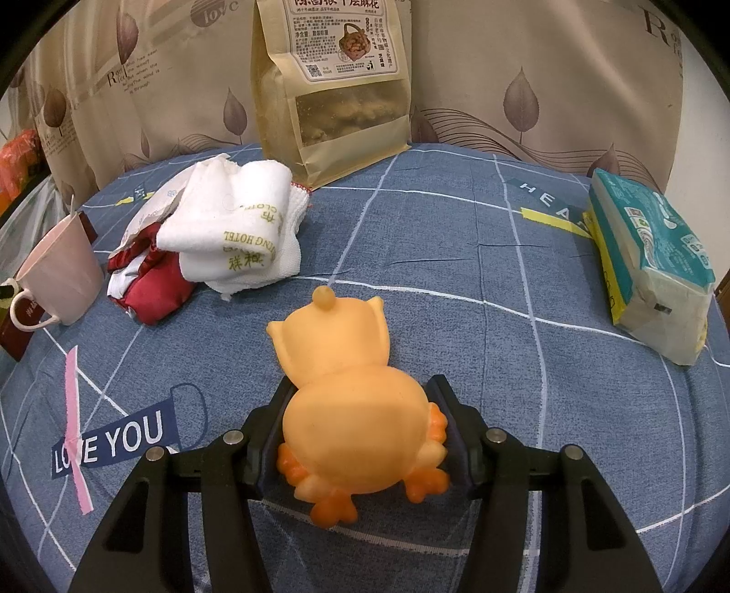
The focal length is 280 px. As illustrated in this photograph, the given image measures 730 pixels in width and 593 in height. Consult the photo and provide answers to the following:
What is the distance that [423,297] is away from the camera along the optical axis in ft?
0.519

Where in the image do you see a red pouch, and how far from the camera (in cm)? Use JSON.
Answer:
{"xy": [151, 287], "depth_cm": 14.6}

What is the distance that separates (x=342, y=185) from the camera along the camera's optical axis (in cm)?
25.4

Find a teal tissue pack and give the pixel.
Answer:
[652,260]

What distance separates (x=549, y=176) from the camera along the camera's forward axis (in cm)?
27.4

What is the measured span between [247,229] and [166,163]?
1.723 feet

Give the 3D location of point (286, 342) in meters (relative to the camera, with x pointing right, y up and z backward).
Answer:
(-0.029, -0.013, -0.105)

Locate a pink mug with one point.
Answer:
(59, 273)

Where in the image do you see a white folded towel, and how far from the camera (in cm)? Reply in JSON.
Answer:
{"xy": [237, 232], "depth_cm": 12.1}

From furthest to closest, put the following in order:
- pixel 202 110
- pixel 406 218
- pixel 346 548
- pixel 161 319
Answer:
1. pixel 202 110
2. pixel 406 218
3. pixel 161 319
4. pixel 346 548

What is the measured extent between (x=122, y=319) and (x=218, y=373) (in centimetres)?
12.1

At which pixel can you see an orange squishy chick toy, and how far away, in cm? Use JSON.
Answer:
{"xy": [351, 402], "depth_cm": 8.1}

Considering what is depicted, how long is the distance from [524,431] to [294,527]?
10.7 cm

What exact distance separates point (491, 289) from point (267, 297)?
137mm

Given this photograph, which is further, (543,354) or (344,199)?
(344,199)

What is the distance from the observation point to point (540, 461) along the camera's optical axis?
0.064m

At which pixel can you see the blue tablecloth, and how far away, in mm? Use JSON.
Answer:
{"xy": [456, 255], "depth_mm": 181}

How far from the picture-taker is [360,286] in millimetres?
166

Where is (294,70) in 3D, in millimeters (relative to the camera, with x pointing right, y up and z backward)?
(-57, 198, -166)

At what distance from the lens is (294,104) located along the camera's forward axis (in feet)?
0.611

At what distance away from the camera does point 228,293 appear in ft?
0.531

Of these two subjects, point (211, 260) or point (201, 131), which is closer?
point (211, 260)

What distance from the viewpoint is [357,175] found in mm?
268
